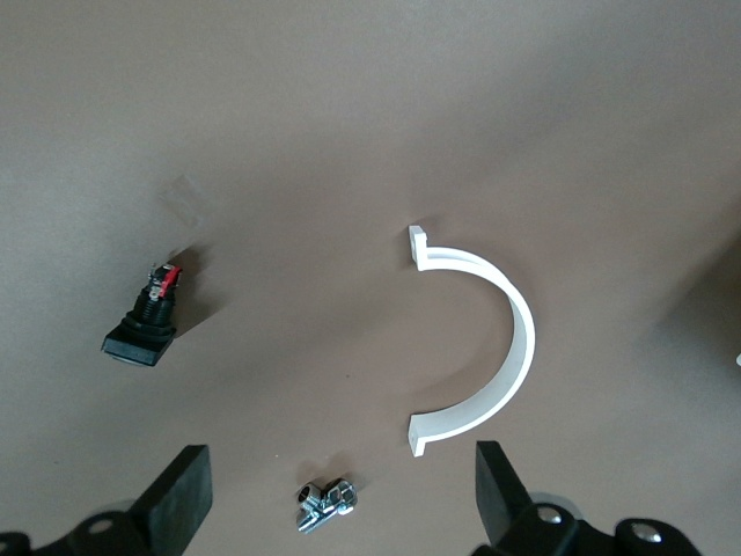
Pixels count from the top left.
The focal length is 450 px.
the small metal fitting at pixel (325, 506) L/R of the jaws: left
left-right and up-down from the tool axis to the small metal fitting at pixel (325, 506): left 3.2 centimeters, down 15.3 centimeters
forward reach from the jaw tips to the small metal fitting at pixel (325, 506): 21.3 centimeters
